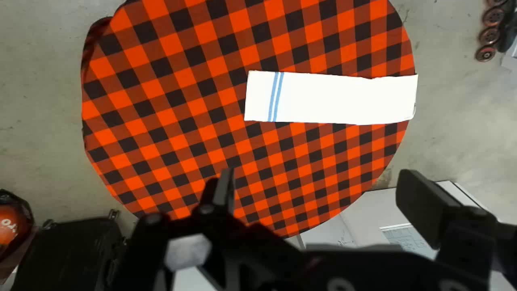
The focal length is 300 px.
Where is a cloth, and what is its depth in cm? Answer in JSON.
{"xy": [289, 97], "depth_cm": 77.7}
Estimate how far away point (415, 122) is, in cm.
182.6
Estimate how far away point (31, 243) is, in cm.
171.7
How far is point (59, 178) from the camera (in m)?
1.658
